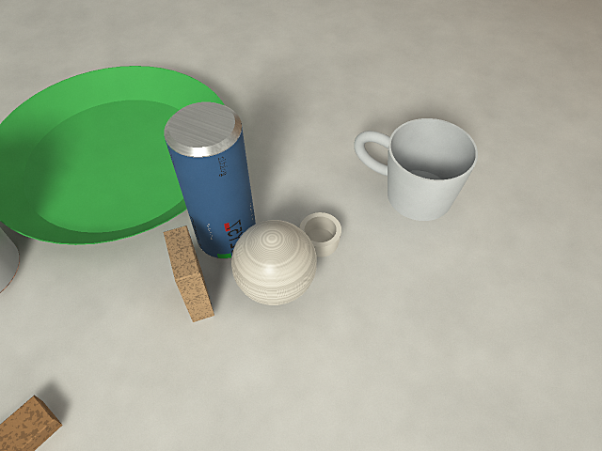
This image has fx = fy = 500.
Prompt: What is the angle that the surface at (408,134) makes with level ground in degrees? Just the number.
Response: 85

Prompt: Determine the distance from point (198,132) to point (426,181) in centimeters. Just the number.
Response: 18.6

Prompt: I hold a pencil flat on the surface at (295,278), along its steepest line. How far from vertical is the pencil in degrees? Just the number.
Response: 27

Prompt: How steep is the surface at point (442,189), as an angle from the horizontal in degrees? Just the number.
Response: 85

